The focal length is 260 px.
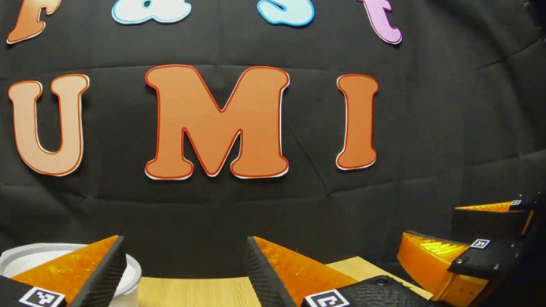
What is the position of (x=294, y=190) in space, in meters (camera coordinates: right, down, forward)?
(0.051, 0.091, 0.554)

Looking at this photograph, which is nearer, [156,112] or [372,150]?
[156,112]

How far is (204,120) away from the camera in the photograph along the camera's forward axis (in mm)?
469

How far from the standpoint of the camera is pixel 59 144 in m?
0.38

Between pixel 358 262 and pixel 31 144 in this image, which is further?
pixel 358 262

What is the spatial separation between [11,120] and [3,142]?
68 millimetres

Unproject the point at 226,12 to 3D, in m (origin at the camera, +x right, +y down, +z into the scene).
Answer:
(-0.082, -0.354, 0.478)

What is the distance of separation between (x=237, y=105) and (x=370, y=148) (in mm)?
357

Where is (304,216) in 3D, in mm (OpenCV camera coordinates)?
(80, 163, 573)

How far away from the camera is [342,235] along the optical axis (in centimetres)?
62.6

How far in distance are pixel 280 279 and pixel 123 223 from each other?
1.551 feet

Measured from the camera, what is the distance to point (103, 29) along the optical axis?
388 millimetres

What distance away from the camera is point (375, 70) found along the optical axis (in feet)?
2.01

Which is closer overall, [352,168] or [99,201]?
[99,201]

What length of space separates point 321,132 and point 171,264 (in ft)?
1.55

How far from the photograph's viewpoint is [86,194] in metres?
0.41

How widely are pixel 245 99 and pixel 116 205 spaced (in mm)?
366

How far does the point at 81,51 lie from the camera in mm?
374

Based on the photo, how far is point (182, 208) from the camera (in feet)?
1.57

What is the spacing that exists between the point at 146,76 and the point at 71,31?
0.787 ft

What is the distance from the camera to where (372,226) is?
645 mm
